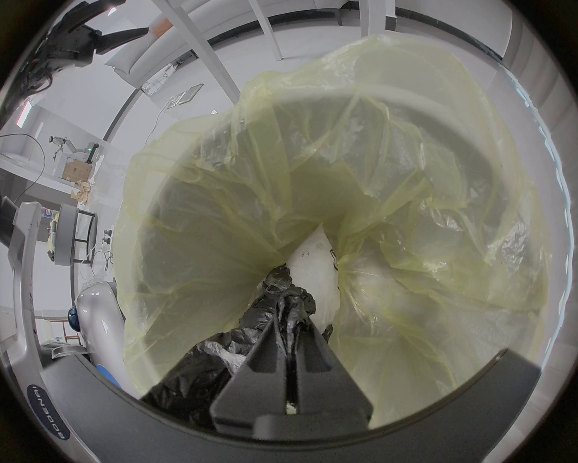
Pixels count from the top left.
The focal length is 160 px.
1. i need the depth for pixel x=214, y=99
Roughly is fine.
48 centimeters
